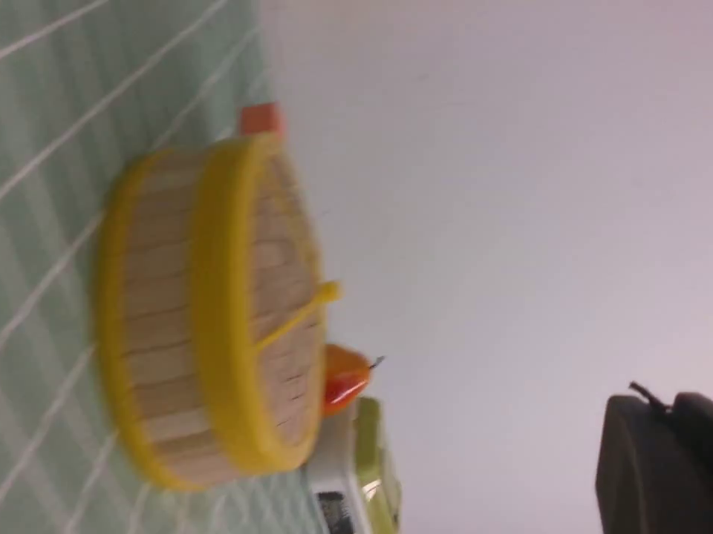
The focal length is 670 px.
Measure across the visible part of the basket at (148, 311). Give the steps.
Actual span ≈ 19.5 cm
Edges: (183, 148), (248, 476)
Span in the image = √((248 − 183)² + (476 − 148)²) = 334 px
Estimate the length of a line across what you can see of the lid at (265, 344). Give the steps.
Actual span ≈ 20.2 cm
Edges: (263, 134), (267, 472)
Span in the image = √((267 − 263)² + (472 − 134)²) = 338 px
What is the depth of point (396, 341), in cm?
85.2
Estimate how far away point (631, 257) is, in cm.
79.3
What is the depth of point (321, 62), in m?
0.71
